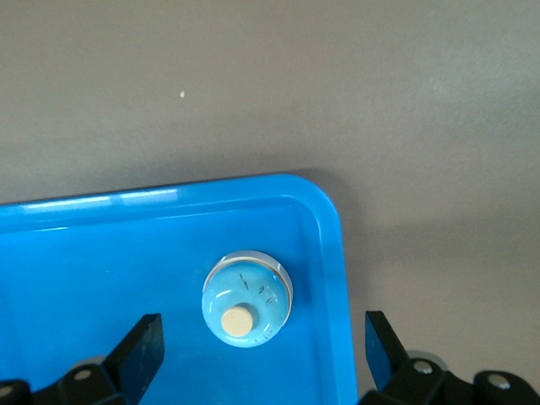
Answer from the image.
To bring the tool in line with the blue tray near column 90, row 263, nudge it left.
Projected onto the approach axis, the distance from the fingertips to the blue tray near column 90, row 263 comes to 4.0 inches.
